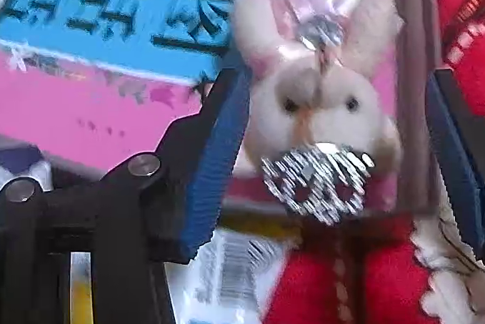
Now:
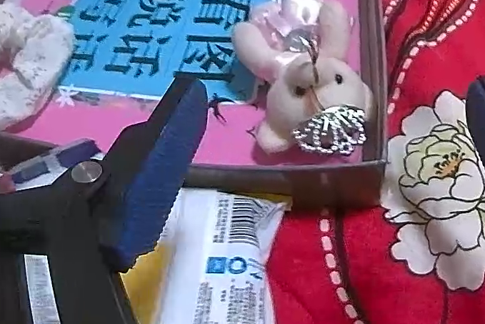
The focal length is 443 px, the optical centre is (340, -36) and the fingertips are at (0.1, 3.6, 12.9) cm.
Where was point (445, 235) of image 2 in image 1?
out of view
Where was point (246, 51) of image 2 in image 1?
[247, 25]
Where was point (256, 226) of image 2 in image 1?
[254, 277]
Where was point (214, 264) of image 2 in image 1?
out of view
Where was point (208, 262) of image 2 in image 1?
out of view
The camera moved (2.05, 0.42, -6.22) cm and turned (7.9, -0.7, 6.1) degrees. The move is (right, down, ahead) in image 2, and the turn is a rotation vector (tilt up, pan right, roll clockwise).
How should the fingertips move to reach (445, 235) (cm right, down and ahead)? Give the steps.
In image 1: out of view, so can't triangulate
Estimated depth ≈ 15.7 cm
Right of the camera ≈ 4.4 cm
Down from the camera ≈ 11.4 cm
From the fingertips = (right, down, depth) - fingertips = (4.4, 11.4, 15.7) - (0.1, 3.6, 12.9) = (4.3, 7.8, 2.8) cm
Between the fingers? no
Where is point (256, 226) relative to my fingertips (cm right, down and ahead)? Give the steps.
In image 1: (254, 277)
Lens distortion: too large to triangulate
Estimated depth ≈ 15.3 cm
Right of the camera ≈ -3.3 cm
Down from the camera ≈ 10.5 cm
From the fingertips = (right, down, depth) - fingertips = (-3.3, 10.5, 15.3) - (0.1, 3.6, 12.9) = (-3.4, 6.9, 2.4) cm
Between the fingers? no
